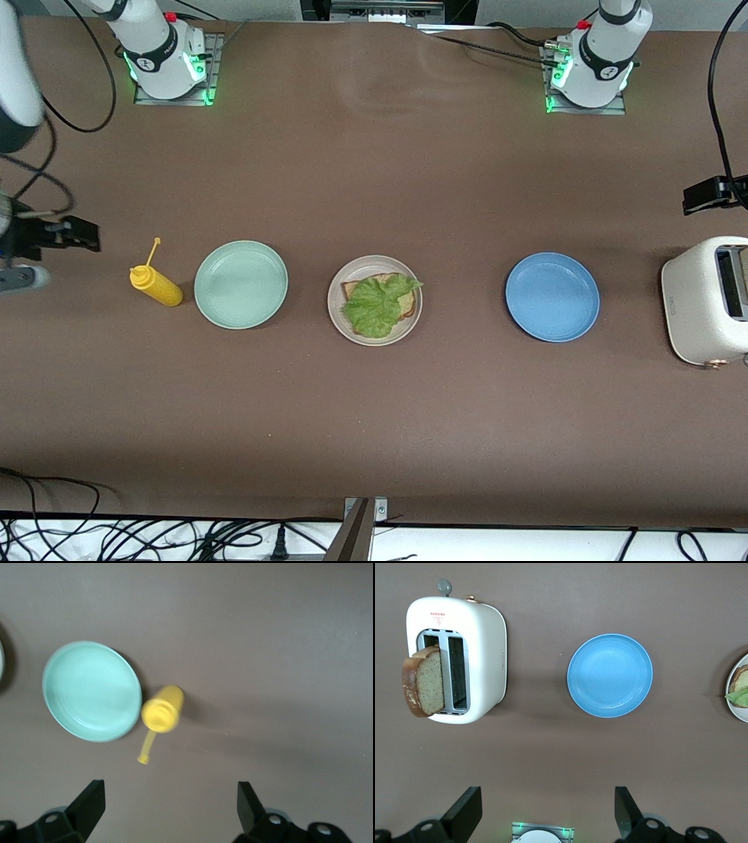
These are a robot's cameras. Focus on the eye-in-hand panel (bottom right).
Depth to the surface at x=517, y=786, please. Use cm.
65.8 centimetres

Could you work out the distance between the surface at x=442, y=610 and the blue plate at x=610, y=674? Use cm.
36.7 centimetres

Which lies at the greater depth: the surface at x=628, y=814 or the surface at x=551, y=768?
The surface at x=551, y=768

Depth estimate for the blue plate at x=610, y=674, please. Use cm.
54.2 centimetres

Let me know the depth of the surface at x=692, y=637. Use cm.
51.4 centimetres

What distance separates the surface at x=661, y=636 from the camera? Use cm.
51.6 centimetres

